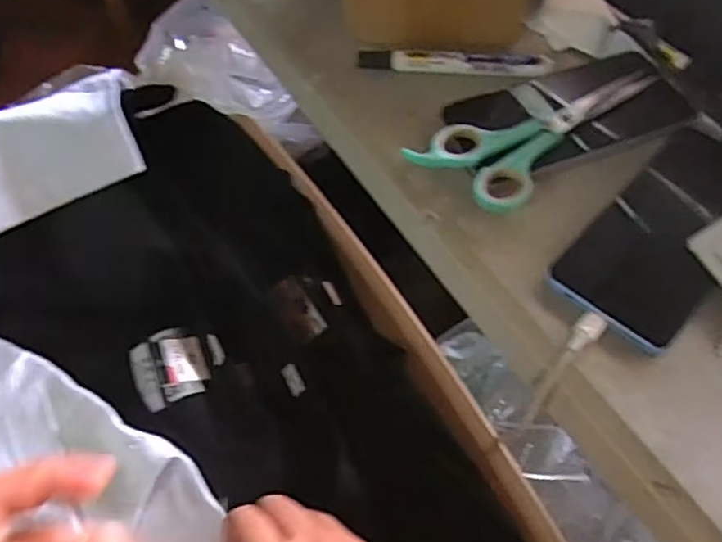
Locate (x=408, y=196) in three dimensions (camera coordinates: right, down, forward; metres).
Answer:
(0.031, -0.048, 0.413)

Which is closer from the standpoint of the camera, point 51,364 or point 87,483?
point 87,483

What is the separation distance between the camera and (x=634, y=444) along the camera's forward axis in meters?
0.312

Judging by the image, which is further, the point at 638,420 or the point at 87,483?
the point at 638,420

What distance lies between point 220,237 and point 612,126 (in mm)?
277

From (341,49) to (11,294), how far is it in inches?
11.80

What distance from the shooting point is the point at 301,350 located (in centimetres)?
41.2

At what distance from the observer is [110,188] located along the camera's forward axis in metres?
0.457

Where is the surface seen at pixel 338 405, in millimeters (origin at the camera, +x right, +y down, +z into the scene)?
(-14, 82, 386)

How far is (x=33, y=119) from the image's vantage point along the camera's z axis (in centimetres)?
44.3

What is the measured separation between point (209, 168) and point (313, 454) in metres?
0.246

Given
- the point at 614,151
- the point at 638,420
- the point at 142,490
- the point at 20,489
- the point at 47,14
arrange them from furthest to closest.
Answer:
the point at 47,14 > the point at 614,151 > the point at 142,490 > the point at 638,420 > the point at 20,489

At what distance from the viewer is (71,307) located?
17.25 inches

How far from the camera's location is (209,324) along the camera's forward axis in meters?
0.420

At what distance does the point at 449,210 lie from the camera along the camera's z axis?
400mm

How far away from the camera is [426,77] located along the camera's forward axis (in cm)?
46.2

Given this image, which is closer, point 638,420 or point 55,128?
point 638,420

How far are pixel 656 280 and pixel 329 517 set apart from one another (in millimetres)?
226

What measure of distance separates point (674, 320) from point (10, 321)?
1.405 feet

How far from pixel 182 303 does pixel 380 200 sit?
0.152m

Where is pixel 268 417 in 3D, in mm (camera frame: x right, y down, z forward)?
(-57, 91, 393)

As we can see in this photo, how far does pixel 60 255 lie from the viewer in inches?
17.62

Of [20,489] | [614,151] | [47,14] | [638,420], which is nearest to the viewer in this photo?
[20,489]
